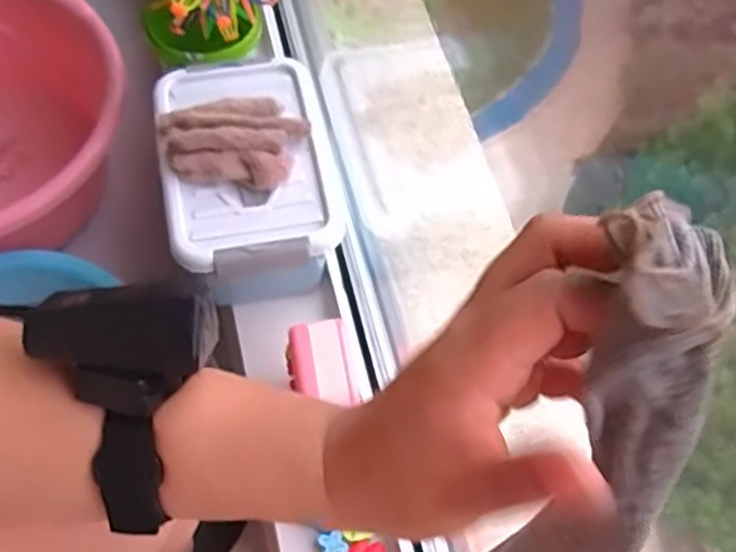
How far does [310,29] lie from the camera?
36.41 inches

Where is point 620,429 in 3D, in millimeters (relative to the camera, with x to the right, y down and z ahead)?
(84, 52, 247)

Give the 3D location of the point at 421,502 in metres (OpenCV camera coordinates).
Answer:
(0.018, 0.078, 0.242)

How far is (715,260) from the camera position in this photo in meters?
0.217

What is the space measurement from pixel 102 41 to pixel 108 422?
37.10 inches

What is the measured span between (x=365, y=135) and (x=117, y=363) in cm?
57.3

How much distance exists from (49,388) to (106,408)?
26mm

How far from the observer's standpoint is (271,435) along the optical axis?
27.2 cm

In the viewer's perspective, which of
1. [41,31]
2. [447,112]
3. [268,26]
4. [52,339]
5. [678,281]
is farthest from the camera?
[41,31]

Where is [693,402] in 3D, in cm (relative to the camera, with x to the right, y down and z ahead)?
(10.1, 4.0, 23.2)

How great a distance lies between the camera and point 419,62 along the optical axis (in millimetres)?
783

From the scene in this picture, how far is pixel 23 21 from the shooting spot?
104.0cm

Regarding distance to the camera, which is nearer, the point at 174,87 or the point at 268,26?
the point at 174,87

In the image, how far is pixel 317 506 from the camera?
27.0cm

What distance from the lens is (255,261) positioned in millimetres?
699

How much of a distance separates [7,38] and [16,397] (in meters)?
0.964

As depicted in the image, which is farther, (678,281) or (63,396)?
(63,396)

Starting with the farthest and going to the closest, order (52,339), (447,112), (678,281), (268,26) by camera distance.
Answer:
(268,26), (447,112), (52,339), (678,281)

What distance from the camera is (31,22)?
1044 mm

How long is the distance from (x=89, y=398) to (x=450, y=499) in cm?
14.2

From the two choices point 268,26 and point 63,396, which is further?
point 268,26

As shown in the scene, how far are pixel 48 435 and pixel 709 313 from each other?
0.237 m

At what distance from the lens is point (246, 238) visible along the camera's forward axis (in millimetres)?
700
